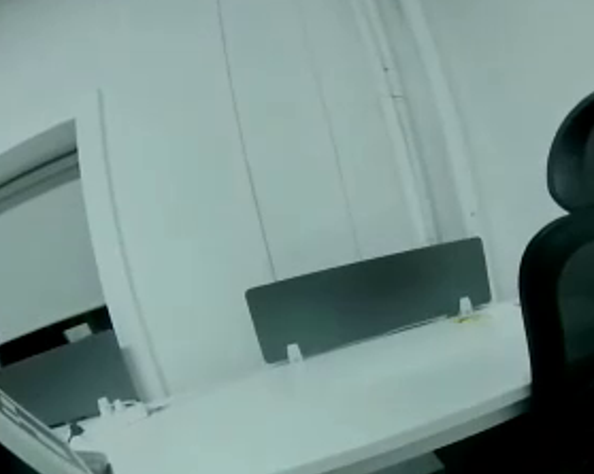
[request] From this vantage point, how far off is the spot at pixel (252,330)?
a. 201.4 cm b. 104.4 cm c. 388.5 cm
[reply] b. 104.4 cm
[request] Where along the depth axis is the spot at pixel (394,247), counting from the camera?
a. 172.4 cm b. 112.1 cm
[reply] b. 112.1 cm
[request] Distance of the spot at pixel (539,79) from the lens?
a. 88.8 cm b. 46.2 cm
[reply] a. 88.8 cm
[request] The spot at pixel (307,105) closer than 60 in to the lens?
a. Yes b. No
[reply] a. Yes
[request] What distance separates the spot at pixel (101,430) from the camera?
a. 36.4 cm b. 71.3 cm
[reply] b. 71.3 cm
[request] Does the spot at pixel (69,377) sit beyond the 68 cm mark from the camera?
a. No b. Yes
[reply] b. Yes
